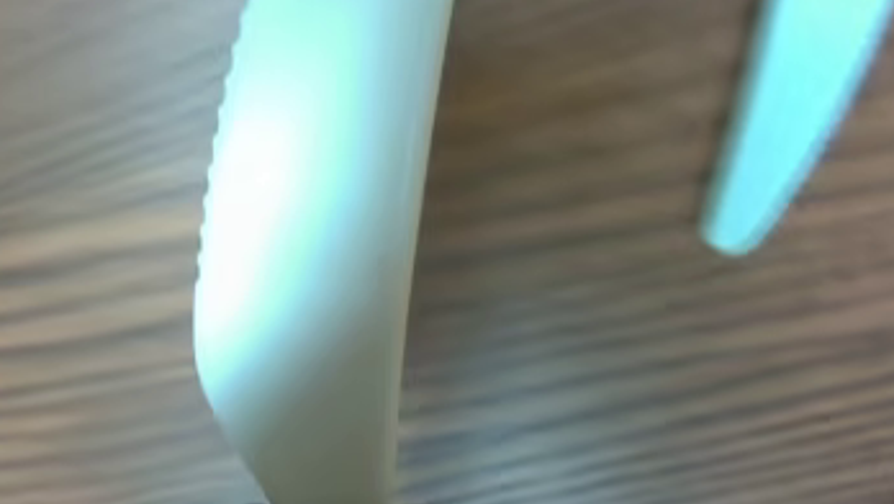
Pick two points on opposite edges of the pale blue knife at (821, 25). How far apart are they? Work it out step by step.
Physical span ~ 2.1 cm
Opposite edges: (763, 10), (880, 40)
Apparent span = sqrt((880 - 763)**2 + (40 - 10)**2) = 121 px
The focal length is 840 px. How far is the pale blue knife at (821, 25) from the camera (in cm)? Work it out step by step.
Depth = focal length * physical span / apparent span = 840 * 2.1 / 121 = 14.6 cm
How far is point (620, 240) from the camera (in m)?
0.16
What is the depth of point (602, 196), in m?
0.16
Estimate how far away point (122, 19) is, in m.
0.16
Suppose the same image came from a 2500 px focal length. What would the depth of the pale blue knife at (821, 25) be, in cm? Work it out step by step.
Depth = focal length * physical span / apparent span = 2500 * 2.1 / 121 = 43.4 cm
